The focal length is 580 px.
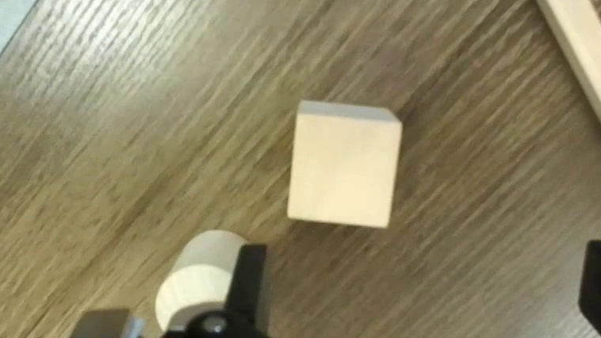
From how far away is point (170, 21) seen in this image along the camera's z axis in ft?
0.615

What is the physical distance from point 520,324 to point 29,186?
0.179 m

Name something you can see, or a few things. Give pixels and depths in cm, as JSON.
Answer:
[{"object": "cube", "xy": [346, 169], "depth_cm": 16.4}, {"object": "cylinder", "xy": [198, 281], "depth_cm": 17.7}]

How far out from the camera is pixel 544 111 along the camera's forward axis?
0.609ft

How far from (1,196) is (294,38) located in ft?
0.376

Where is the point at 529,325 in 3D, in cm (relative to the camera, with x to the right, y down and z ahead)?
(8.3, 5.7, 20.5)

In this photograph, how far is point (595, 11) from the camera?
168 millimetres

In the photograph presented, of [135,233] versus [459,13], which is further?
[135,233]

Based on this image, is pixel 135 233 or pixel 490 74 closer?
pixel 490 74

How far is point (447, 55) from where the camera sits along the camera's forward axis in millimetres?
184

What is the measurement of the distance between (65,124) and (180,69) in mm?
43

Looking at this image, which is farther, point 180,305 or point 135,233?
point 135,233

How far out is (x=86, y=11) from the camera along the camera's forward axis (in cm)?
18.9

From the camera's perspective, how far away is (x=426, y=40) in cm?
18.3

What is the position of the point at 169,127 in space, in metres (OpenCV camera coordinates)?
(-0.043, -0.014, 0.196)

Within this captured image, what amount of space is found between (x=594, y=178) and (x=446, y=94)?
5.8 centimetres

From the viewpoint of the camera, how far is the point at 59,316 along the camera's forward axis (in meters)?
0.216

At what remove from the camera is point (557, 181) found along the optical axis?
0.191 meters
